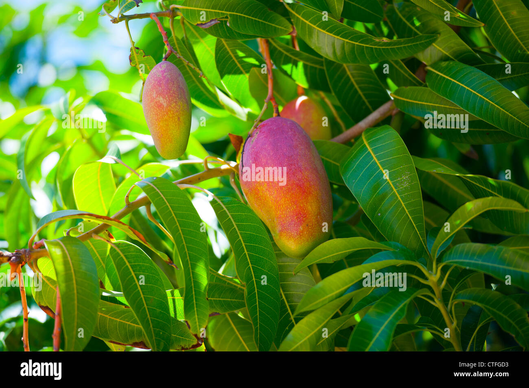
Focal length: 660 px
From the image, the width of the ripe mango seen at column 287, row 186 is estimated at 3 in.
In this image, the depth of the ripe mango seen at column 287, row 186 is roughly 23 in.
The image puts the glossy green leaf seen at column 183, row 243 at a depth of 22 in.
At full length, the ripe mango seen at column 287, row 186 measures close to 5 in.
